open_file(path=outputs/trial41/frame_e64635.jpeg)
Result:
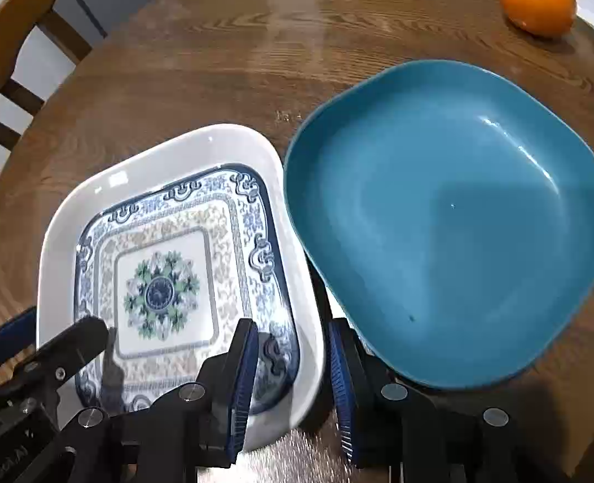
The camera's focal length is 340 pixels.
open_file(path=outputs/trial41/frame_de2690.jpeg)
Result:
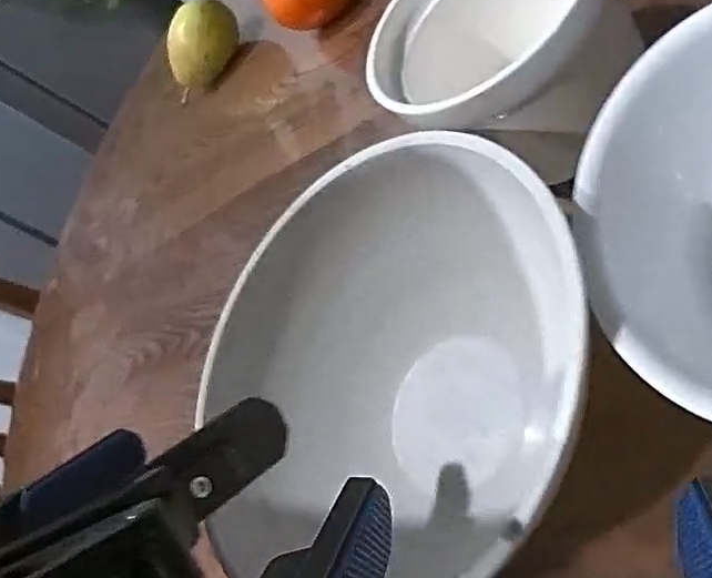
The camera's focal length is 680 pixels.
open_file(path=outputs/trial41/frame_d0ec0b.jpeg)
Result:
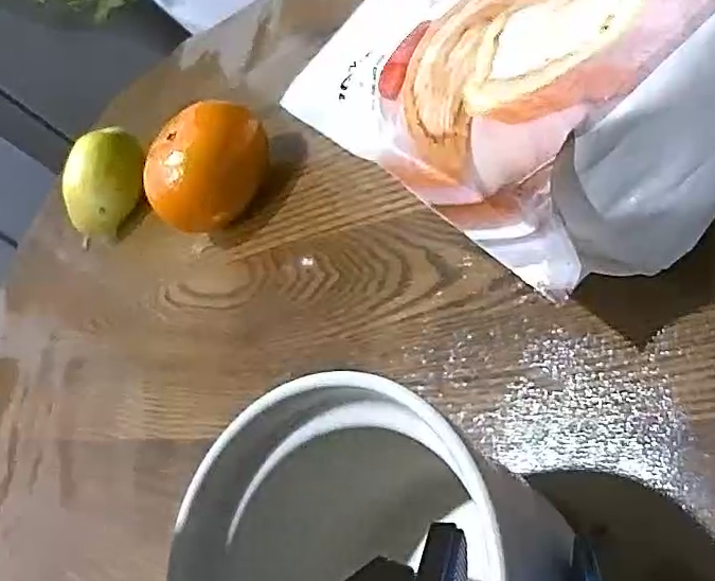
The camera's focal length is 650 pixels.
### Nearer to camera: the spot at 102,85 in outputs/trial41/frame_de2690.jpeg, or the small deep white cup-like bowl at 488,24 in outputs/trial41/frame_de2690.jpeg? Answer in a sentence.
Weighing the spot at 102,85 in outputs/trial41/frame_de2690.jpeg against the small deep white cup-like bowl at 488,24 in outputs/trial41/frame_de2690.jpeg for camera distance, the nearer is the small deep white cup-like bowl at 488,24 in outputs/trial41/frame_de2690.jpeg.

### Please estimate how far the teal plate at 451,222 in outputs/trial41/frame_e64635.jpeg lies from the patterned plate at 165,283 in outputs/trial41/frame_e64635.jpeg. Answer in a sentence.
The Euclidean distance from the teal plate at 451,222 in outputs/trial41/frame_e64635.jpeg to the patterned plate at 165,283 in outputs/trial41/frame_e64635.jpeg measures 5.2 inches.

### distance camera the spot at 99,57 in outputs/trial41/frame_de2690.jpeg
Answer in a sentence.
In camera coordinates, the spot at 99,57 in outputs/trial41/frame_de2690.jpeg has a depth of 52.6 inches.

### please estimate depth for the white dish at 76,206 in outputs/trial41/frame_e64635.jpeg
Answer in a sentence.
The depth of the white dish at 76,206 in outputs/trial41/frame_e64635.jpeg is 6.8 inches.

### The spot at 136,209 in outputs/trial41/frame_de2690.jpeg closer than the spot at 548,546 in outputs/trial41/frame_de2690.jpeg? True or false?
false

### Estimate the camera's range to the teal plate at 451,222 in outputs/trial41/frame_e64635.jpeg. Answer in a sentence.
From where the picture was taken, the teal plate at 451,222 in outputs/trial41/frame_e64635.jpeg is about 5.2 inches away.

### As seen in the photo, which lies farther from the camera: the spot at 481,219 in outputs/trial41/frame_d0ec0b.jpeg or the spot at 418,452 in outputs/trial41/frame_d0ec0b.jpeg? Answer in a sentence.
Measured from the camera, the farther of the spot at 481,219 in outputs/trial41/frame_d0ec0b.jpeg and the spot at 418,452 in outputs/trial41/frame_d0ec0b.jpeg is the spot at 481,219 in outputs/trial41/frame_d0ec0b.jpeg.

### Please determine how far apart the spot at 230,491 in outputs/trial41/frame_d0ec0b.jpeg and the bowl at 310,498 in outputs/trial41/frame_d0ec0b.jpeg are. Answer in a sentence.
The straight-line distance between the spot at 230,491 in outputs/trial41/frame_d0ec0b.jpeg and the bowl at 310,498 in outputs/trial41/frame_d0ec0b.jpeg is 0.8 inches.

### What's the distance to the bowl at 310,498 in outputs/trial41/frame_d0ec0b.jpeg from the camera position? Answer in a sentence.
In camera coordinates, the bowl at 310,498 in outputs/trial41/frame_d0ec0b.jpeg has a depth of 5.9 inches.

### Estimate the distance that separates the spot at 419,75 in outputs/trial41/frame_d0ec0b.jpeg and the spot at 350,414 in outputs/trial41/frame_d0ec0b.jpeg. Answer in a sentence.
A straight line from the spot at 419,75 in outputs/trial41/frame_d0ec0b.jpeg to the spot at 350,414 in outputs/trial41/frame_d0ec0b.jpeg would be 4.3 inches long.

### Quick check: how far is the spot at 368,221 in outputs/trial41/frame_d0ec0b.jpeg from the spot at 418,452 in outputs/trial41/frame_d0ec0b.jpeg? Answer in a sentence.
The 3D distance between the spot at 368,221 in outputs/trial41/frame_d0ec0b.jpeg and the spot at 418,452 in outputs/trial41/frame_d0ec0b.jpeg comes to 4.8 inches.

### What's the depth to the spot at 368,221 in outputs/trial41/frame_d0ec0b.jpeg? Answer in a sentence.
The estimated depth of the spot at 368,221 in outputs/trial41/frame_d0ec0b.jpeg from the camera is 9.7 inches.

